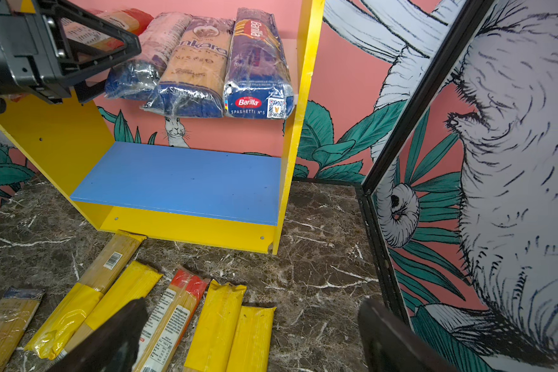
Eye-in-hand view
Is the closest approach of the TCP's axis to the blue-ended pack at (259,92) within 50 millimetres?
no
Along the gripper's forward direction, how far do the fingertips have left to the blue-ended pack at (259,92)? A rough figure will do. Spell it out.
one hundred sixty-one millimetres
